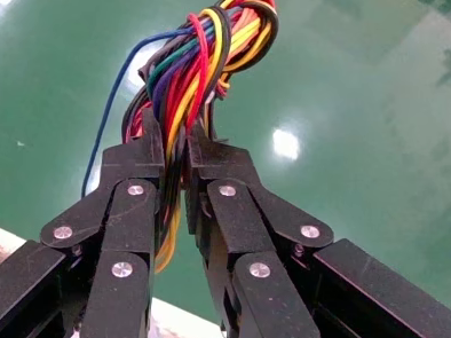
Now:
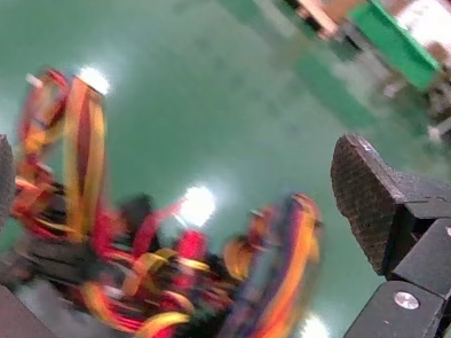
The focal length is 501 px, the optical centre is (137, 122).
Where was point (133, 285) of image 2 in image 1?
moved
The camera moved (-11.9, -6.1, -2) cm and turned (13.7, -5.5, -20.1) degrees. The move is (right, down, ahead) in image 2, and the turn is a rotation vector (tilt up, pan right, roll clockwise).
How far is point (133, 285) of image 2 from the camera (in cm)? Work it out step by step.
Same point in image 1: it moved, so can't triangulate
Estimated depth ~ 26.3 cm
